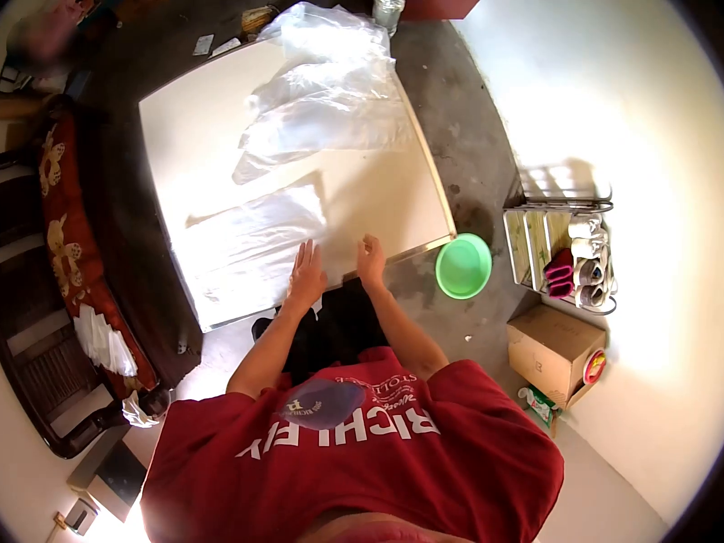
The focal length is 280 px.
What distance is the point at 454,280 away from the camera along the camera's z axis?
1.328 m

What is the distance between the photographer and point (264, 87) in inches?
23.90

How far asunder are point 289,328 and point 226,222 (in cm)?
37.6

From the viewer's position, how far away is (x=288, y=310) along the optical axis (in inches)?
21.23

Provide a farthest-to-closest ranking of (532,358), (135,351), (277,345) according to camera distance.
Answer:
1. (532,358)
2. (135,351)
3. (277,345)

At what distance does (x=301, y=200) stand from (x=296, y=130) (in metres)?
0.196

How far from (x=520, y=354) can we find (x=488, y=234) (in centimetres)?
71.3

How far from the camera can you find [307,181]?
69.6cm

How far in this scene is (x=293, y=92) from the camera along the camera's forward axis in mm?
624

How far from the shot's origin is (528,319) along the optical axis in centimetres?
214.8

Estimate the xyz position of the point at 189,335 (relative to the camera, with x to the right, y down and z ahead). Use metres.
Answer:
(-0.920, 0.351, 1.253)

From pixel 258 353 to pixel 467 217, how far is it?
4.292 ft

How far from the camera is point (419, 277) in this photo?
4.618 ft

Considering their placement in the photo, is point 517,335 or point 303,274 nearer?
point 303,274

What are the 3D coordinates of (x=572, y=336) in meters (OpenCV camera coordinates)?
(1.405, 0.430, 1.412)

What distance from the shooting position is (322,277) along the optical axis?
64.0 cm

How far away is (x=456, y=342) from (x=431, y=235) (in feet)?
3.140

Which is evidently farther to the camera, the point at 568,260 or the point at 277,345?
the point at 568,260

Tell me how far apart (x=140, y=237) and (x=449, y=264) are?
1543mm

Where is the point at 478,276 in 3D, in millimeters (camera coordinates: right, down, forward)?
(608, 28, 1353)

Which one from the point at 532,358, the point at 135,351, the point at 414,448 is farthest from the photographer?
the point at 532,358

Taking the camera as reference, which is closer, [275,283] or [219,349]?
[275,283]

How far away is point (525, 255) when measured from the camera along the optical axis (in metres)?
1.415
